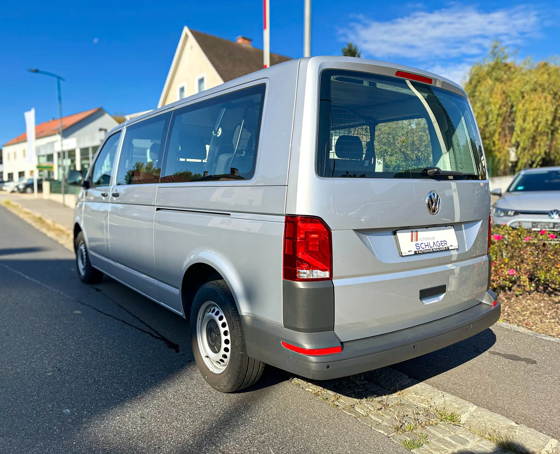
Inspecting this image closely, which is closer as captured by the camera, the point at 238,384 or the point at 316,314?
the point at 316,314

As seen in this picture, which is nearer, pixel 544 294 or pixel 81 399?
pixel 81 399

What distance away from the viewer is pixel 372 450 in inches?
99.8

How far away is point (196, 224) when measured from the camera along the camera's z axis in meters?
3.31

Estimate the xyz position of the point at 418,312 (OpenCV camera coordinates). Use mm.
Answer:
(880, 544, 2885)

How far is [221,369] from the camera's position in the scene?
10.5ft

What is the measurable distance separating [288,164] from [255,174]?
30cm

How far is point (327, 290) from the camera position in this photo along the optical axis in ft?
8.14

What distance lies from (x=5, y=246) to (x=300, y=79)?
1022 cm

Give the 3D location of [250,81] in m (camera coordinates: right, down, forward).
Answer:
(-0.20, -0.97, 3.03)

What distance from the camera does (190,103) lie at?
3682 mm

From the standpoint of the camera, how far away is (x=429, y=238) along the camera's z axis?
9.55ft

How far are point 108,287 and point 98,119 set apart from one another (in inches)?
2175

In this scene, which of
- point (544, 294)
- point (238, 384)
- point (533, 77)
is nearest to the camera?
point (238, 384)

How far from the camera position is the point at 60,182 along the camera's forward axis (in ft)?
88.8

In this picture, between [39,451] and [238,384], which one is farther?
[238,384]

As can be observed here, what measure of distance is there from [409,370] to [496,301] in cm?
85

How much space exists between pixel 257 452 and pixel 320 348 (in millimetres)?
688

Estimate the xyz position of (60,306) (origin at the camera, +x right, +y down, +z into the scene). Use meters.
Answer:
(-2.59, 0.94, 5.36)

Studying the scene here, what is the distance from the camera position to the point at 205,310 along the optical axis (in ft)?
10.9

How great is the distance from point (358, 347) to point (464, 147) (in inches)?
68.7

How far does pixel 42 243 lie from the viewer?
36.0ft

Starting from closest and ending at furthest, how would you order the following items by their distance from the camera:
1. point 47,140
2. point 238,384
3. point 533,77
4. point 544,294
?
point 238,384, point 544,294, point 533,77, point 47,140
